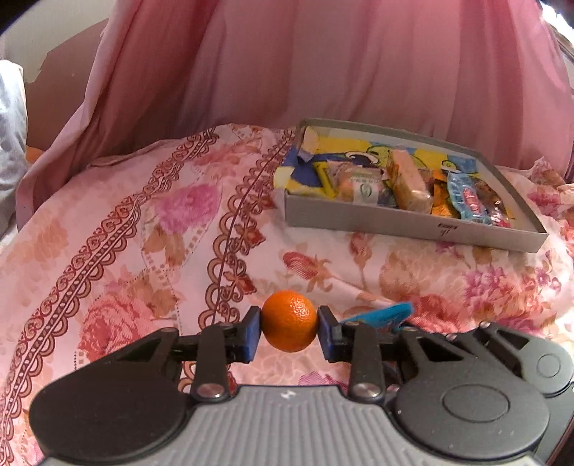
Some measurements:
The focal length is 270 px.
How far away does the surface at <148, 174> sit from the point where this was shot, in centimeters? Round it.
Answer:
37 centimeters
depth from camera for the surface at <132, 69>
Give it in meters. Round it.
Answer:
0.32 meters
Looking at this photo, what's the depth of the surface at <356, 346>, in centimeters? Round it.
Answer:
9 centimeters
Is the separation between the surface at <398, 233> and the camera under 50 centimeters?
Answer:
yes
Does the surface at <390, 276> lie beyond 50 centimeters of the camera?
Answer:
no
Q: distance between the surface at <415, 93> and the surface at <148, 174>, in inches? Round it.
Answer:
22 inches
